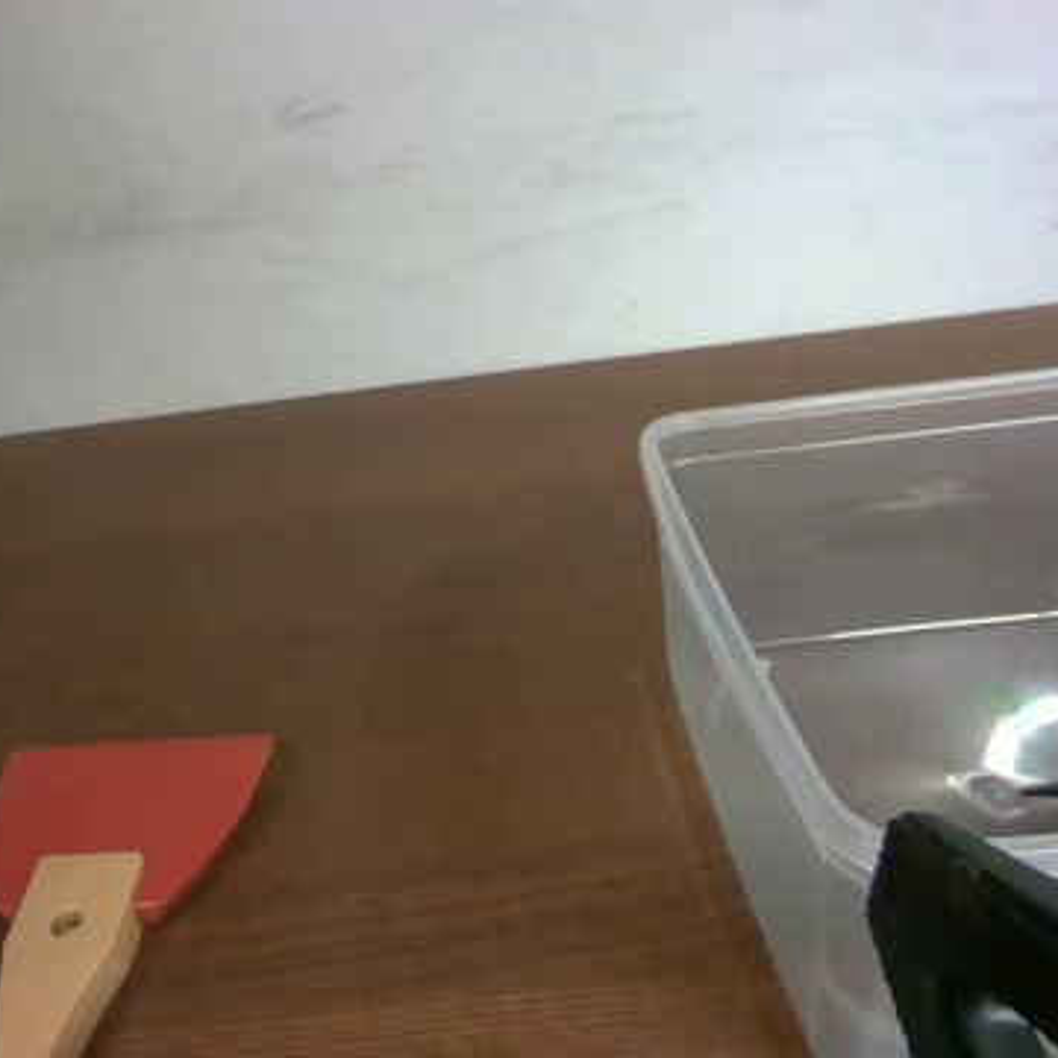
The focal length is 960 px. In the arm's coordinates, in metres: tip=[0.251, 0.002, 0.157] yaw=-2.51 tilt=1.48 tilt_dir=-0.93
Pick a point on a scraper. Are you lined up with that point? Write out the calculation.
Scraper: pixel (116, 812)
Going straight down, the gripper lands: below the image
Offset right in the image ≈ -0.121 m
Offset up in the image ≈ 0.155 m
Image right, in the arm's axes = (cos(yaw), sin(yaw)) = (cos(-2.51), sin(-2.51)) = (-0.807, -0.590)
Image up, in the arm's axes = (-sin(yaw), cos(yaw)) = (0.590, -0.807)
Move = offset right * image right + offset up * image up = -0.121 * (-0.807, -0.590) + 0.155 * (0.590, -0.807) = (0.189, -0.054) m
New position = tip + move = (0.251, 0.002) + (0.189, -0.054) = (0.440, -0.052) m
Distance to move = sqrt(0.189^2 + (-0.054)^2) = 0.197 m
Lined up (within 0.02 m)? 0.197 >= 0.02, so no
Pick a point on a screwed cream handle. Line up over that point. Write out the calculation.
Screwed cream handle: pixel (69, 944)
Going straight down, the gripper lands: below the image
Offset right in the image ≈ -0.119 m
Offset up in the image ≈ 0.106 m
Image right, in the arm's axes = (cos(yaw), sin(yaw)) = (cos(-2.51), sin(-2.51)) = (-0.807, -0.590)
Image up, in the arm's axes = (-sin(yaw), cos(yaw)) = (0.590, -0.807)
Move = offset right * image right + offset up * image up = -0.119 * (-0.807, -0.590) + 0.106 * (0.590, -0.807) = (0.159, -0.015) m
New position = tip + move = (0.251, 0.002) + (0.159, -0.015) = (0.410, -0.013) m
Distance to move = sqrt(0.159^2 + (-0.015)^2) = 0.160 m
Already lined up (within 0.02 m)? 0.160 >= 0.02, so no
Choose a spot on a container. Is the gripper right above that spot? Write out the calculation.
Container: pixel (1009, 574)
Going straight down, the gripper lands: below the image
Offset right in the image ≈ 0.200 m
Offset up in the image ≈ 0.230 m
Image right, in the arm's axes = (cos(yaw), sin(yaw)) = (cos(-2.51), sin(-2.51)) = (-0.807, -0.590)
Image up, in the arm's axes = (-sin(yaw), cos(yaw)) = (0.590, -0.807)
Move = offset right * image right + offset up * image up = 0.200 * (-0.807, -0.590) + 0.230 * (0.590, -0.807) = (-0.026, -0.304) m
New position = tip + move = (0.251, 0.002) + (-0.026, -0.304) = (0.225, -0.302) m
Distance to move = sqrt((-0.026)^2 + (-0.304)^2) = 0.305 m
Lined up (within 0.02 m)? 0.305 >= 0.02, so no
